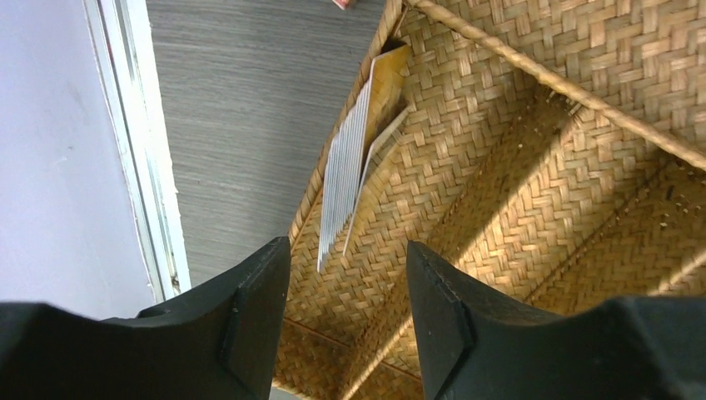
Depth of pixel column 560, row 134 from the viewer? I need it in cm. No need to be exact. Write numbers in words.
fourteen centimetres
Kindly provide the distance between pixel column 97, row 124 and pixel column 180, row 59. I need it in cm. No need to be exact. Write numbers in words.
thirteen centimetres
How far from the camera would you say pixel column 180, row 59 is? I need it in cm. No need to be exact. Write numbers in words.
twenty-two centimetres
